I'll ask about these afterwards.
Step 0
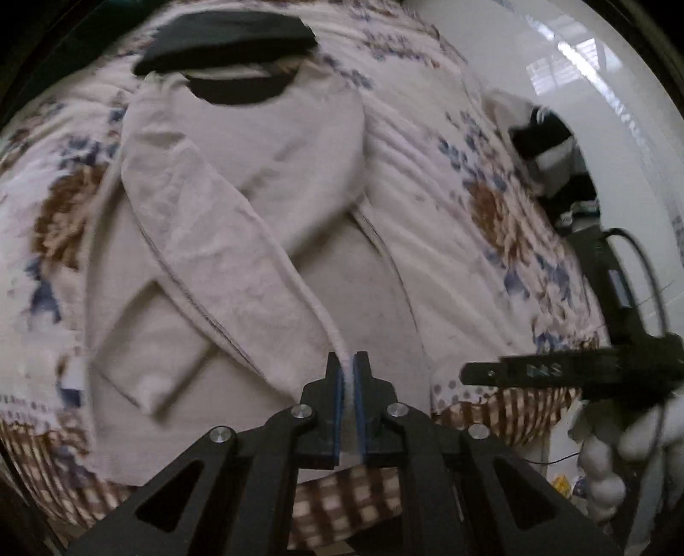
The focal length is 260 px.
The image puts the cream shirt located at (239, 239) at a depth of 16.7 cm.
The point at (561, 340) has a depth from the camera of 32.4 cm.
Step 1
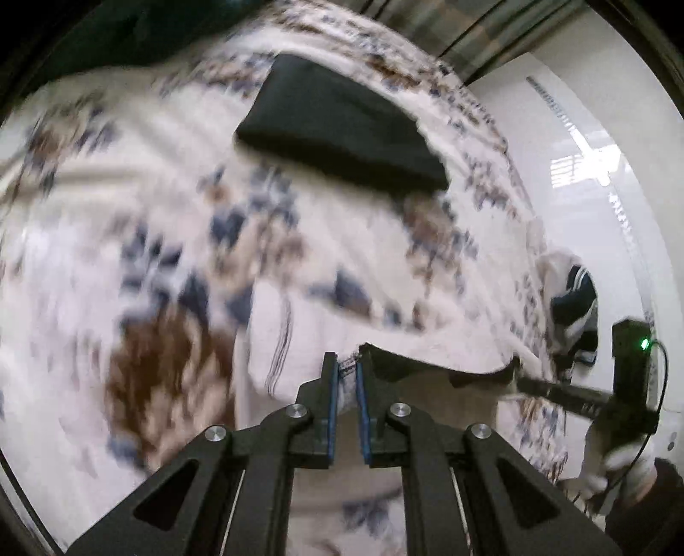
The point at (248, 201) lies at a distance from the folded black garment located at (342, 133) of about 15.7 cm.
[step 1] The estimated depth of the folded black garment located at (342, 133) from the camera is 30.3 cm.
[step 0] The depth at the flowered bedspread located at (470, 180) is 33.0 cm.
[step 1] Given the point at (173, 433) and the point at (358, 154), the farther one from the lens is the point at (358, 154).
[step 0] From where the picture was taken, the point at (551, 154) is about 34.9 cm away.
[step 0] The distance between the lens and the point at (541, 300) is 32.4 cm.
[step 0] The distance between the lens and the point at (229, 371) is 17.4 cm.
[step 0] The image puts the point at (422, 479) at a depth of 5.3 cm.
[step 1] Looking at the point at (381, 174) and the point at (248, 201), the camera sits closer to the point at (248, 201).
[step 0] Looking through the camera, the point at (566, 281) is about 37.3 cm away.
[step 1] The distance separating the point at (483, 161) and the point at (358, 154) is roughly 45.4 cm.
